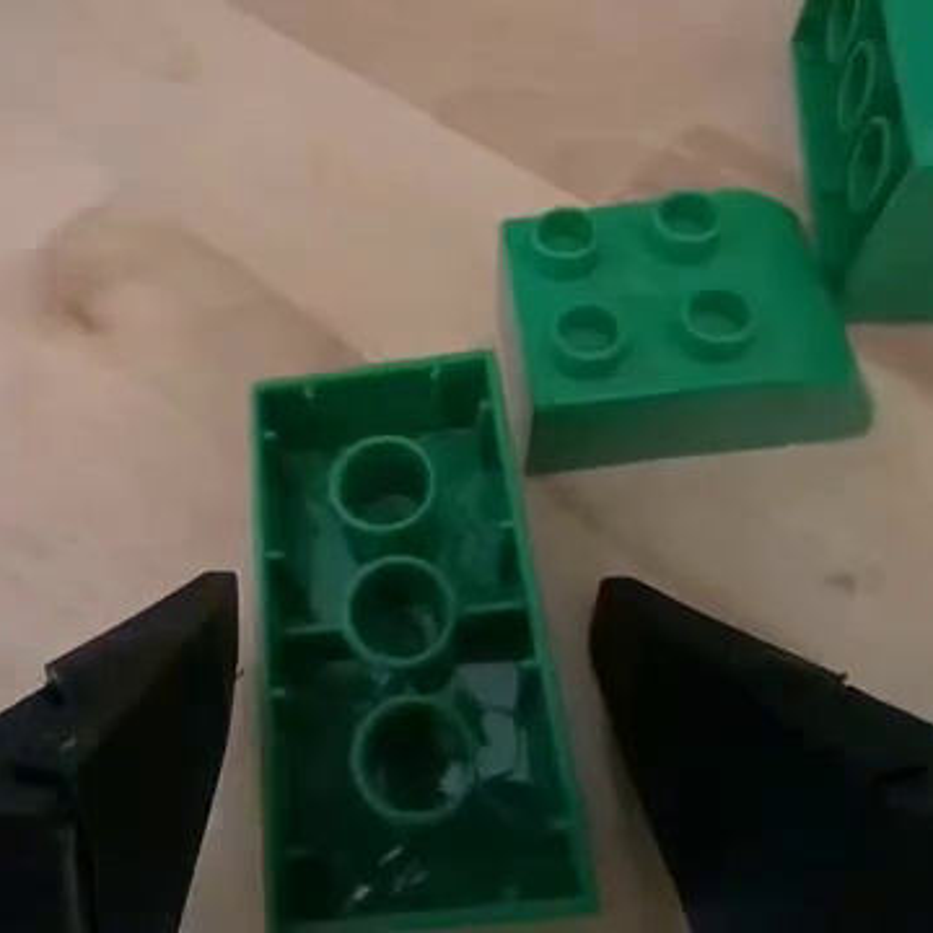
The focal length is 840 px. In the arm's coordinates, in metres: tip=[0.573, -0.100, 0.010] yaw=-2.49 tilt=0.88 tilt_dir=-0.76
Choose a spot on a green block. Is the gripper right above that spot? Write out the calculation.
Green block: at (379, 605)
Going straight down, the gripper lands at: (431, 620)
Error right in the image ≈ -0.004 m
Error up in the image ≈ -0.003 m
Image right, in the arm's axes = (cos(yaw), sin(yaw)) = (cos(-2.49), sin(-2.49)) = (-0.795, -0.606)
Image up, in the arm's axes = (-sin(yaw), cos(yaw)) = (0.606, -0.795)
Move = error right × image right + error up × image up = -0.004 × (-0.795, -0.606) + (-0.003) × (0.606, -0.795) = (0.001, 0.005) m
Goal = tip + move = (0.573, -0.100) + (0.001, 0.005) = (0.574, -0.095) m
Length of the move = √(0.001² + 0.005²) = 0.005 m
Lined up (within 0.02 m)? 0.005 < 0.02, so yes
